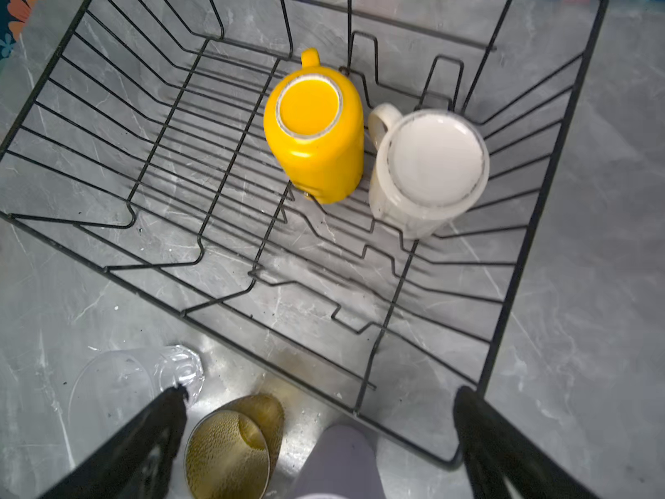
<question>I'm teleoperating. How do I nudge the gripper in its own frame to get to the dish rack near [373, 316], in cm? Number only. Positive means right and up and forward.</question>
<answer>6.4, -11.4, 17.0</answer>
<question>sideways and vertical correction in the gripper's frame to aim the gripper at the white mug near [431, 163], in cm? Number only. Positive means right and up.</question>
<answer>8.8, 4.2</answer>
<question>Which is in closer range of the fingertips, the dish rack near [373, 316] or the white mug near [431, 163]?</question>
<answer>white mug</answer>
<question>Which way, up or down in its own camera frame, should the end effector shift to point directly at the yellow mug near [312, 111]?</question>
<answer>up</answer>
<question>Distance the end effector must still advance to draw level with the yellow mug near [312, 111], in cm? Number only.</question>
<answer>16.6</answer>
